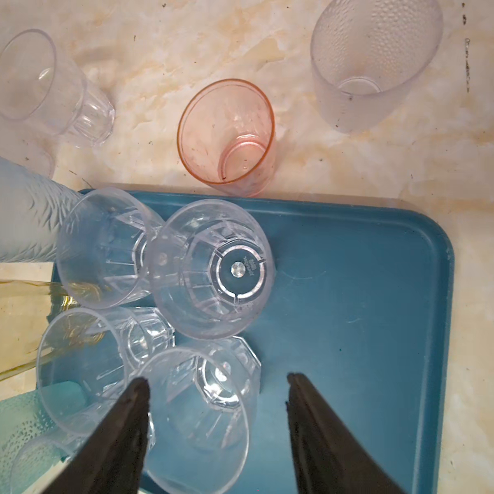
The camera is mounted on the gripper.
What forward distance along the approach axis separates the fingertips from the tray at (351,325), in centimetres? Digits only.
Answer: 11.6
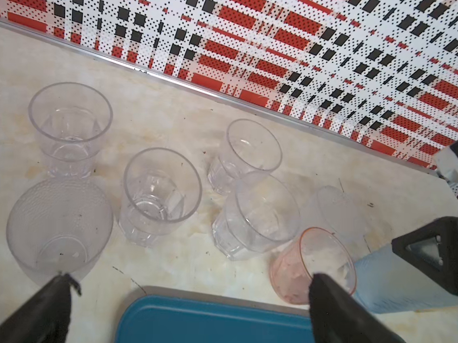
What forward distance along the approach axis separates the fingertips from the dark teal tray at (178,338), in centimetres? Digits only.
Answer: 9.8
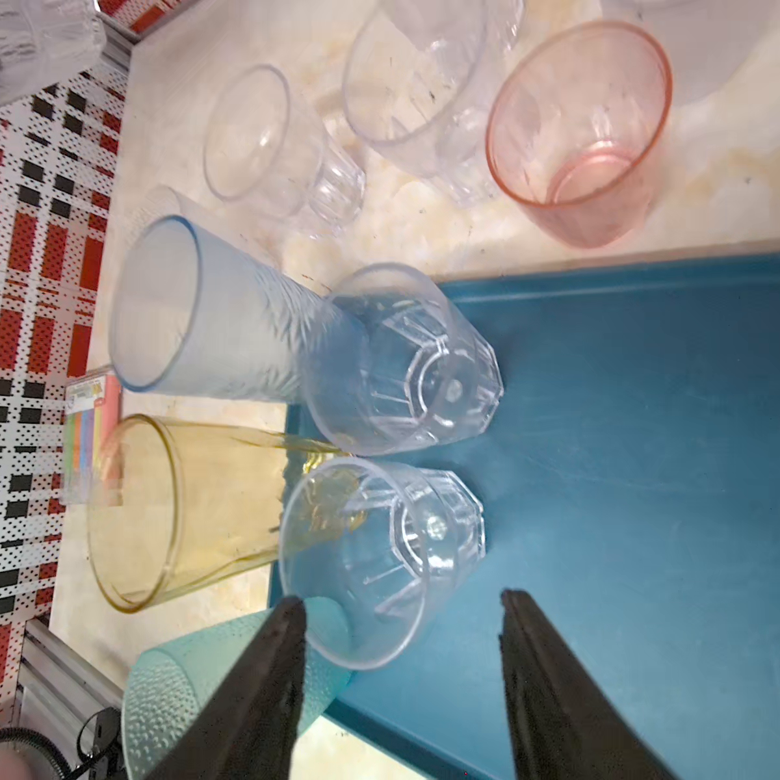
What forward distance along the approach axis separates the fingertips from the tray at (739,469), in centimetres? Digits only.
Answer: 10.2
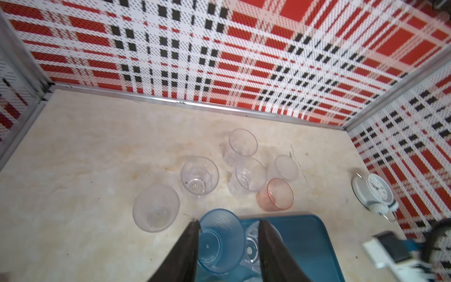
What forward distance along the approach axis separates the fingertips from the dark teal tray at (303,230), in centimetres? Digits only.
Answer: 22.6
